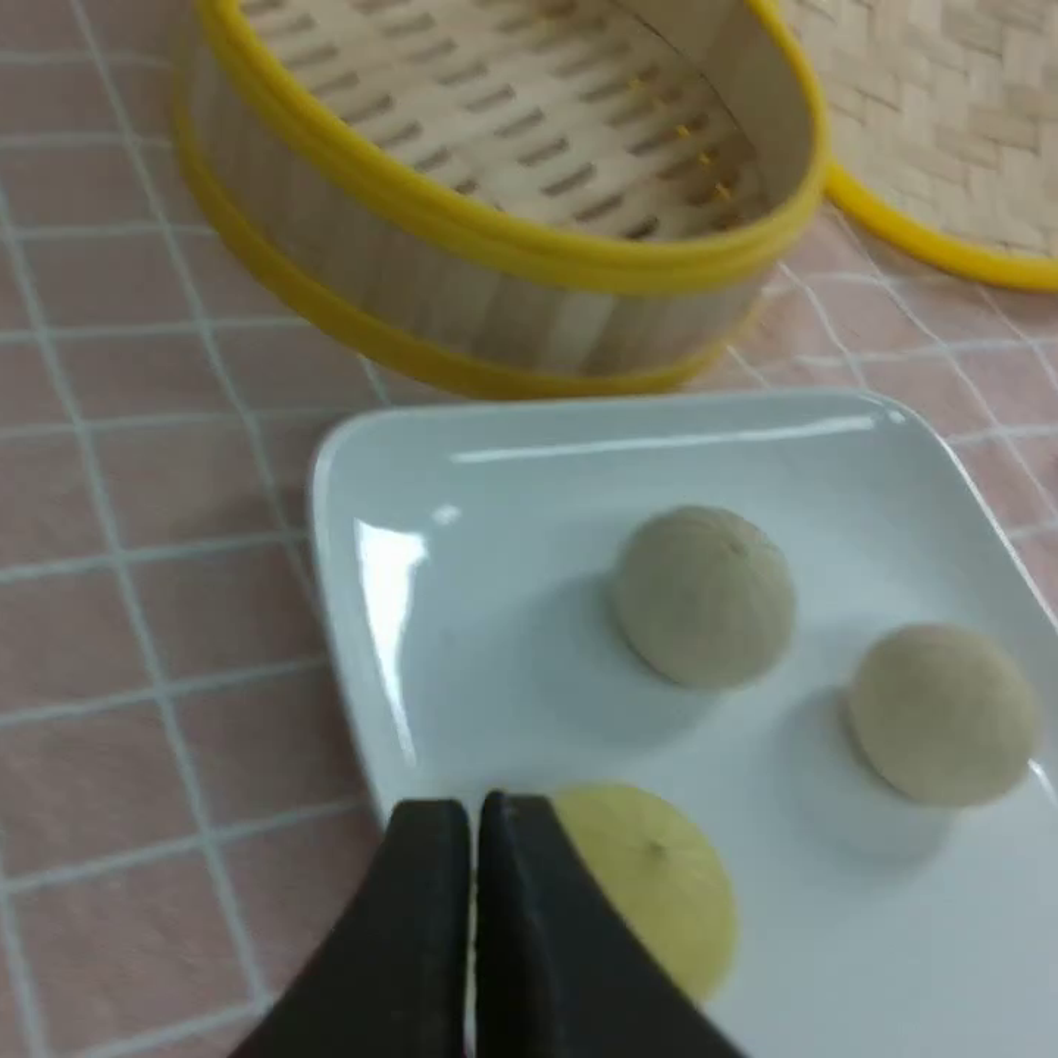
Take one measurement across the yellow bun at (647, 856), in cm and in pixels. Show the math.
Real size ≈ 5.0 cm
Edges: (594, 785), (731, 967)
Size in pixels = √((731 - 594)² + (967 - 785)²) = 228 px
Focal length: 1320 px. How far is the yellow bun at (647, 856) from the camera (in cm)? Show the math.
Distance = focal length · real size / size in pixels = 1320 · 5.0 / 228 = 28.9 cm
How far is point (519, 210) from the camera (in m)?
0.444
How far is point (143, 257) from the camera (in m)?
0.420
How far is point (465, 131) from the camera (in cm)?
46.0
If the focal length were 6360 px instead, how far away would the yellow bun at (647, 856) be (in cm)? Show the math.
Distance = focal length · real size / size in pixels = 6360 · 5.0 / 228 = 139.5 cm
